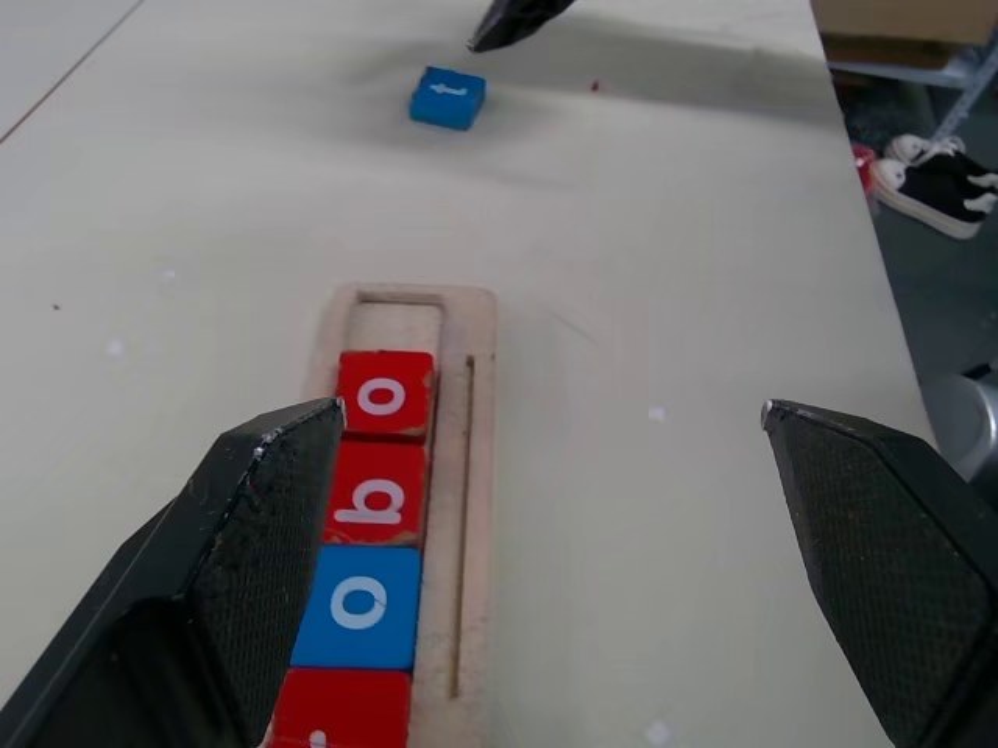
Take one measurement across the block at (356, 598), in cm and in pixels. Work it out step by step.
Actual span ≈ 3.1 cm
Endpoints: (352, 668), (360, 545)
Apparent span = √((360 − 352)² + (668 − 545)²) = 123 px
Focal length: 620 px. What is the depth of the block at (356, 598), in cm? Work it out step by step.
Depth = focal length × actual span / apparent span = 620 × 3.1 / 123 = 15.6 cm
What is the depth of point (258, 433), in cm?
7.7
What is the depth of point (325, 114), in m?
0.290
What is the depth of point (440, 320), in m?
0.224
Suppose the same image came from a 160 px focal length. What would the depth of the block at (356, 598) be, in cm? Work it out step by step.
Depth = focal length × actual span / apparent span = 160 × 3.1 / 123 = 4.0 cm
